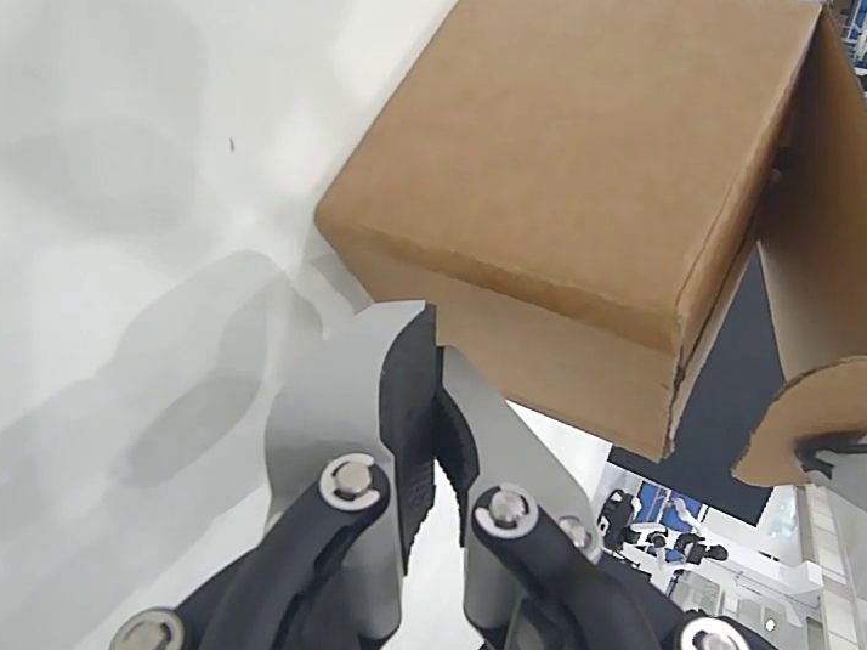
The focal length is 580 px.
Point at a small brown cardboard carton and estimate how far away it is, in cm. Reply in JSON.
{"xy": [576, 169], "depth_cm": 11.0}
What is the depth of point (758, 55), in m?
0.111
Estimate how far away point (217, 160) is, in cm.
10.3
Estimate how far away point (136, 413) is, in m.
0.105
